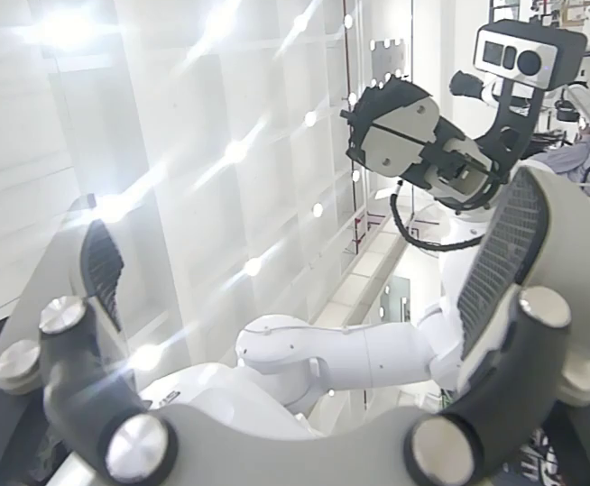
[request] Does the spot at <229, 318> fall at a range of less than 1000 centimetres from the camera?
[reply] Yes
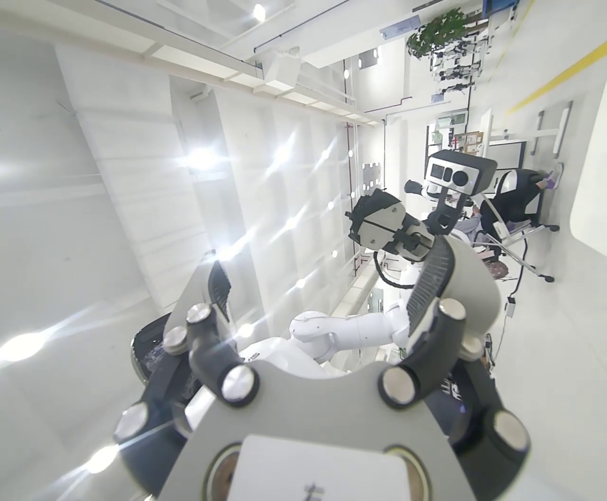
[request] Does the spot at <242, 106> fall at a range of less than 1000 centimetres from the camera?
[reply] Yes
